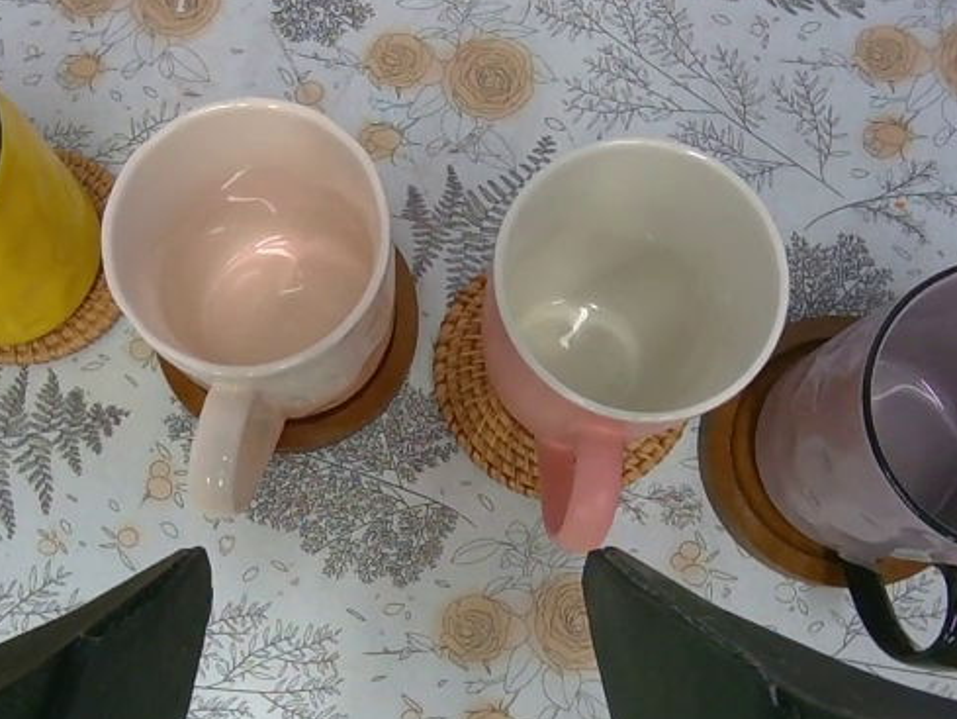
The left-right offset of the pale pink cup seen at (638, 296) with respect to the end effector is nine centimetres to the right.
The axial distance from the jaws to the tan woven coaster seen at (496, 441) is thirteen centimetres.
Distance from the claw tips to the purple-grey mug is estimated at sixteen centimetres.
